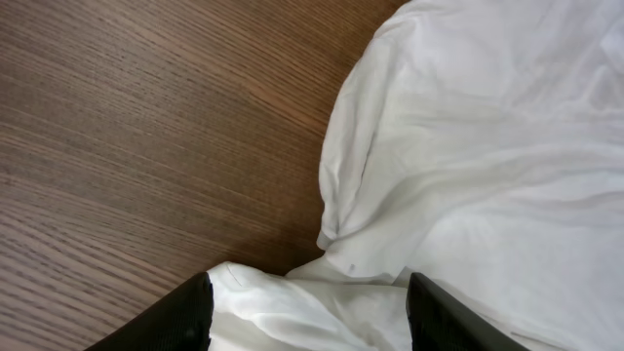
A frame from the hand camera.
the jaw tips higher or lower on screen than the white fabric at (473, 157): Lower
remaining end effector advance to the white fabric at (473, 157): 0.145 meters
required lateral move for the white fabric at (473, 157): Right
